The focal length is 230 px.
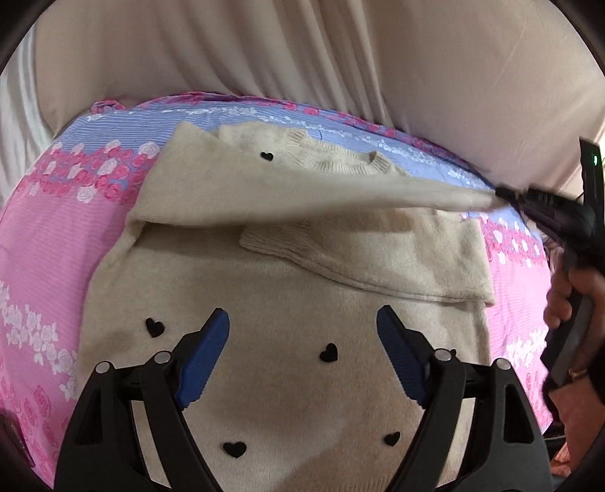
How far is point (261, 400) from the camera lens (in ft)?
0.55

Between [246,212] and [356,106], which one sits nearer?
[246,212]

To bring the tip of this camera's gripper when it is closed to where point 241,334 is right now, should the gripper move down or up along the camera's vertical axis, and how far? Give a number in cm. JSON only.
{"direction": "down", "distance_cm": 4.3}

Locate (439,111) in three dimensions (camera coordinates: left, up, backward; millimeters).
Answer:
(-289, 284, -364)

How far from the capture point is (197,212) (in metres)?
0.21

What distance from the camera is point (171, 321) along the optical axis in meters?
0.18

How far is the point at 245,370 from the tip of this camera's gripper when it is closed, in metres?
0.10

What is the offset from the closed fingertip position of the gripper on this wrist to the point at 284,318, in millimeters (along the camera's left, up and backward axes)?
(15, -31, -79)

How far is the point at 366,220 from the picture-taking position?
0.28 meters

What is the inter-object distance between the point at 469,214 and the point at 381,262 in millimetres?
317

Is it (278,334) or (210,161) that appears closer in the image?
(278,334)

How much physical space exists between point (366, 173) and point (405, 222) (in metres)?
0.10

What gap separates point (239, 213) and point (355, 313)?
0.498 feet

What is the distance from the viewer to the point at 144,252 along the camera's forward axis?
199 mm

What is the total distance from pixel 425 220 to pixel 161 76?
607 mm

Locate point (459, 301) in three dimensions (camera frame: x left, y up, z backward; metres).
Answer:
(-0.219, -0.074, -0.262)

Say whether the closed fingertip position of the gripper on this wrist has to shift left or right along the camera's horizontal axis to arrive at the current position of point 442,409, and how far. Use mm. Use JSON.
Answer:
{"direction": "right", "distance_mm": 41}

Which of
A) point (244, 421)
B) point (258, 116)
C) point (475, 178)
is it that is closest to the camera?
point (244, 421)

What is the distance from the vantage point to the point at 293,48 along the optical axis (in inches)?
12.41

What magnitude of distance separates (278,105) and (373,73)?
0.698 feet

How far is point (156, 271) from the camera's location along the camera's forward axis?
19.5cm

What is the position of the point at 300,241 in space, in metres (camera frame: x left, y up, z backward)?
(0.001, 0.006, -0.254)

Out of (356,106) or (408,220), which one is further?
(356,106)

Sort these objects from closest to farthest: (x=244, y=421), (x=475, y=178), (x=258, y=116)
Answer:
(x=244, y=421) < (x=258, y=116) < (x=475, y=178)

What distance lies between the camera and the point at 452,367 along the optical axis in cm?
6.0

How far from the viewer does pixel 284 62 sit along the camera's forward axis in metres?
0.35

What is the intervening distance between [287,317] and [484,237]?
0.45 m
